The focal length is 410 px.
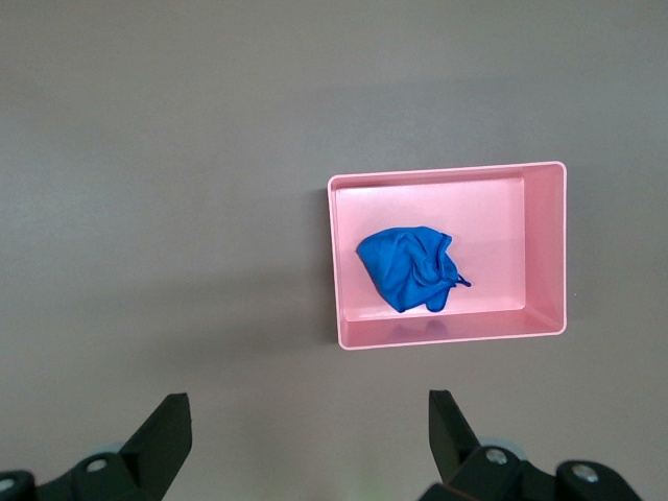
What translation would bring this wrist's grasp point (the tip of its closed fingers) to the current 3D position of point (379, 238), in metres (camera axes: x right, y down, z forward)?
(0.077, -0.081, 0.463)

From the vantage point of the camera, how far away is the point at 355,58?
1.999ft

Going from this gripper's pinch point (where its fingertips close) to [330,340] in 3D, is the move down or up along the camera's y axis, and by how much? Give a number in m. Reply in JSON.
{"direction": "down", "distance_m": 0.087}

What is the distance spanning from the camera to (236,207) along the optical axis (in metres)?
0.64

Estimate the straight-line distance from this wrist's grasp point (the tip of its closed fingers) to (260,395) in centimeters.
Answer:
56.1

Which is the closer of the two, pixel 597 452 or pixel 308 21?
pixel 308 21

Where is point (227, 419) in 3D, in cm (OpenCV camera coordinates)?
(-18.7, 28.5, 68.7)

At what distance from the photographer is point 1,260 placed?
0.65 metres

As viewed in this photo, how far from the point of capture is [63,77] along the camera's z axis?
61.1 cm

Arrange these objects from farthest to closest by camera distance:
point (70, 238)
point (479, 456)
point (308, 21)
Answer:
point (70, 238), point (308, 21), point (479, 456)

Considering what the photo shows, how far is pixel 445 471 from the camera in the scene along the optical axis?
0.415 ft

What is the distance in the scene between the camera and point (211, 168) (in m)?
0.63

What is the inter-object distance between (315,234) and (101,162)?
0.35 m

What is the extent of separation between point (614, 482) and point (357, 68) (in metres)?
0.62

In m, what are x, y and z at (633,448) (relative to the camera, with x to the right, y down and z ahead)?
(0.516, 0.342, 0.697)

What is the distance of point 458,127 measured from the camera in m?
0.62

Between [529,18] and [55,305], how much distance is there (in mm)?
874

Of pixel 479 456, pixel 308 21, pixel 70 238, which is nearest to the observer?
pixel 479 456

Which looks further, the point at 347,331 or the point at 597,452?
the point at 597,452

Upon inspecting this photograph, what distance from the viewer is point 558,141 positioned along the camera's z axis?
62.7 cm

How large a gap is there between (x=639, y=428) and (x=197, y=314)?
779mm

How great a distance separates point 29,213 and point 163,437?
68.3 centimetres

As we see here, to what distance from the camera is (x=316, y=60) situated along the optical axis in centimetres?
60.9

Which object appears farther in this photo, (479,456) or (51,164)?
(51,164)

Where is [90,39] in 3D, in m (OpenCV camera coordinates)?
(-0.372, -0.322, 0.604)

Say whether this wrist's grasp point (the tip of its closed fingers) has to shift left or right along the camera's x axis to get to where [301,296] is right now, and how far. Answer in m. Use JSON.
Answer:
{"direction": "left", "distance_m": 0.047}

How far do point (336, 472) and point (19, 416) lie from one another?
0.55 metres
